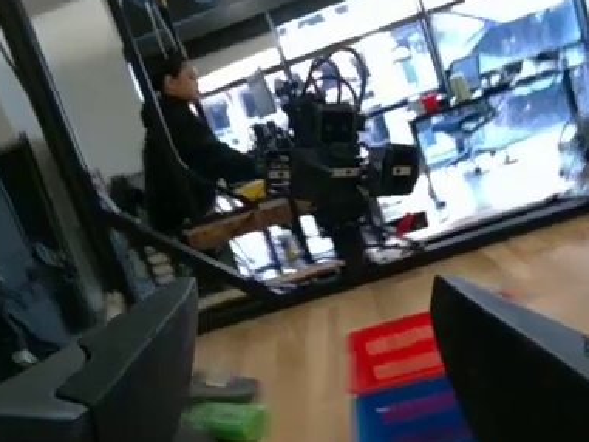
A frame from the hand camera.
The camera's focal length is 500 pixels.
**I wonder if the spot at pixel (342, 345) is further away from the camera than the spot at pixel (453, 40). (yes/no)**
No.

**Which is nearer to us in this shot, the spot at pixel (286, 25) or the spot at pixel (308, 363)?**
spot at pixel (308, 363)

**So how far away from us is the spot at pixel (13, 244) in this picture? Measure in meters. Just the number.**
3.14

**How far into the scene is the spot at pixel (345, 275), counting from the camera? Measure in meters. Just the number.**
0.77

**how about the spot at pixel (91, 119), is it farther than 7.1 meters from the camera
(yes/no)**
No.

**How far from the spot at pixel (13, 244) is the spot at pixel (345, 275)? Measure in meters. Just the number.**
3.01

